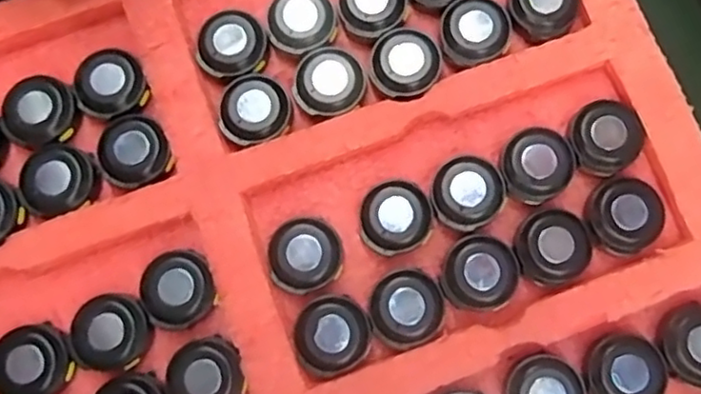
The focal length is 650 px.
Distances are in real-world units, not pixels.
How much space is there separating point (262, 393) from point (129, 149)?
111 millimetres

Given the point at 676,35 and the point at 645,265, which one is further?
the point at 676,35

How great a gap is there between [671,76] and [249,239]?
0.602ft

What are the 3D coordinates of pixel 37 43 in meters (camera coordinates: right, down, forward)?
(-0.136, -0.067, 0.291)

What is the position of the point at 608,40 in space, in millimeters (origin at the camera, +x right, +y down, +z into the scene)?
(107, -65, 267)

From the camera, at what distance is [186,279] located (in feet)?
0.850

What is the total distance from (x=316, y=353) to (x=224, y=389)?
0.037 metres

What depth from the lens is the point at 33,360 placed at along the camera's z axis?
0.252 meters

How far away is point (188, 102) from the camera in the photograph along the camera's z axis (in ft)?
0.893

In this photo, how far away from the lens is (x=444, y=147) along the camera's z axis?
275 mm

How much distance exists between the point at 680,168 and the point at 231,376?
194 millimetres

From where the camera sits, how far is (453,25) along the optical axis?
0.274 metres

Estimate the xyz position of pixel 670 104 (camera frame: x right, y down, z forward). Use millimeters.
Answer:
(130, -38, 260)

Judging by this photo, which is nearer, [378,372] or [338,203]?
[378,372]

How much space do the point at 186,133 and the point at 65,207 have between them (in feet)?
0.185

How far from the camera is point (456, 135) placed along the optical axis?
10.82 inches

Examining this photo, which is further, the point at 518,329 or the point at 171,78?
the point at 171,78

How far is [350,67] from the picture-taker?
27.3cm

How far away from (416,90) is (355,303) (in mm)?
91

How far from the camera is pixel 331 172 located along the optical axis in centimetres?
27.5

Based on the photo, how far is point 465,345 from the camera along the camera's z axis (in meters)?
0.247
